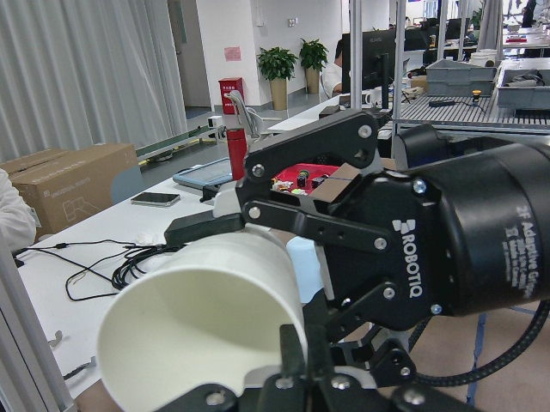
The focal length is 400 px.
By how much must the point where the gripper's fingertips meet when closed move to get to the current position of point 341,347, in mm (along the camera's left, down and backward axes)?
(-22, 18, -56)

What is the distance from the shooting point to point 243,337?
201 mm

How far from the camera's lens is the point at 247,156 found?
6.75 inches

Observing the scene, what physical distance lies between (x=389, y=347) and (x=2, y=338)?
0.421 meters

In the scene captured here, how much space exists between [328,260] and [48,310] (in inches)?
35.03

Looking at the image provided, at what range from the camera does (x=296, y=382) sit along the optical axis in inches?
4.53

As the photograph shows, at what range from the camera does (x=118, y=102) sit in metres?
3.963

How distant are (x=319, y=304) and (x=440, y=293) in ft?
0.194

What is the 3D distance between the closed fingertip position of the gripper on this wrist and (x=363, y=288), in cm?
4.4

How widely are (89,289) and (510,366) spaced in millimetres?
855

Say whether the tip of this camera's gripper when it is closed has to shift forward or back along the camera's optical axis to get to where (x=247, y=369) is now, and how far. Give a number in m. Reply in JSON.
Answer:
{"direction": "forward", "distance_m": 0.028}

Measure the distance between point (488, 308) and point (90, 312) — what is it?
0.862 meters

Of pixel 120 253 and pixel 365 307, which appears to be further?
pixel 120 253

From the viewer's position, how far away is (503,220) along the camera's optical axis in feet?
0.520

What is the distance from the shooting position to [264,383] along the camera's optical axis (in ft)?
0.375

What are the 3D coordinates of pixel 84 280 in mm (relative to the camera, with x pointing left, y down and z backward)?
(469, 177, -971)

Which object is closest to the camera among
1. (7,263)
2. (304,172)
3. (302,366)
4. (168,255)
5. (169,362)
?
(302,366)

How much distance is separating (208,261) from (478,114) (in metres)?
1.970

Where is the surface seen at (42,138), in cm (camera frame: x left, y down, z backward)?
(199.3, -58.8, -338.1)

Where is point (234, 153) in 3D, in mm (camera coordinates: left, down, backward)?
(145, -185, -1349)

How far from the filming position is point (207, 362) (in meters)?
0.190

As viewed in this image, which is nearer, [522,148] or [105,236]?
[522,148]

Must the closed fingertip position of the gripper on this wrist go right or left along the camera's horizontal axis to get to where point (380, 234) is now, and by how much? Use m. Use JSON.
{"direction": "right", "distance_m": 0.032}

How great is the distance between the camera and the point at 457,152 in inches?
9.59

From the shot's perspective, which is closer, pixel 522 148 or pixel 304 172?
pixel 522 148

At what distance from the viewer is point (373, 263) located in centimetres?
18.5

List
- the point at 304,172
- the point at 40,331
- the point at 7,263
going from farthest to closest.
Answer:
the point at 304,172 → the point at 40,331 → the point at 7,263
